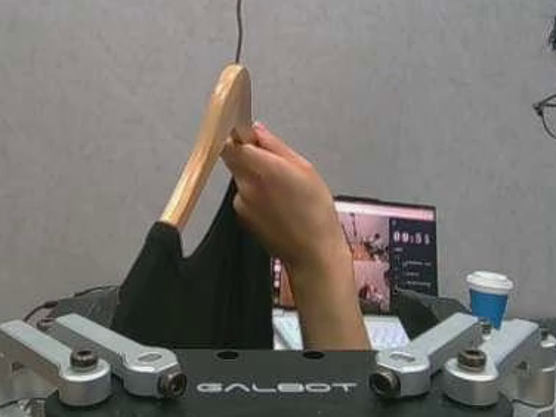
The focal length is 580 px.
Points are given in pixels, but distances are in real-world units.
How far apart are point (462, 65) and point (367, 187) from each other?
36.5 cm

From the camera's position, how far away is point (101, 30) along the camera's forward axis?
47.93 inches

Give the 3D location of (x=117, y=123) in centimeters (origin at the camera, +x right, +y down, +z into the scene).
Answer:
(-35.3, -18.7, 124.1)

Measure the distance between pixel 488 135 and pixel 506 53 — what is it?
0.650ft

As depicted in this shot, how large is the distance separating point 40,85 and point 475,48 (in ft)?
3.28

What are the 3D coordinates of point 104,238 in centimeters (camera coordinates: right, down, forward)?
(-38.3, 6.6, 125.8)

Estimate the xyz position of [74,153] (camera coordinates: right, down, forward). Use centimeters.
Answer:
(-44.4, -12.1, 123.0)

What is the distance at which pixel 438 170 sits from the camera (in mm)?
1390

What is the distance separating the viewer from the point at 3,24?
1.18 m

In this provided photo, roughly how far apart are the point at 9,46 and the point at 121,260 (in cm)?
52.7

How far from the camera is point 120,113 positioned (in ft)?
4.07

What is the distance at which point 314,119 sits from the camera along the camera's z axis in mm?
1323

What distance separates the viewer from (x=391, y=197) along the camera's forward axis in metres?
1.37

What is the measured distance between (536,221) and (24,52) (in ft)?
4.09

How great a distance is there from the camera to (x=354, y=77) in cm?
133.3

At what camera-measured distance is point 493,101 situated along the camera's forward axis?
4.599 ft

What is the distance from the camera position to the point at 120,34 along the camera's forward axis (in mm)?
1226

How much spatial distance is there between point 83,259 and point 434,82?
0.90 meters
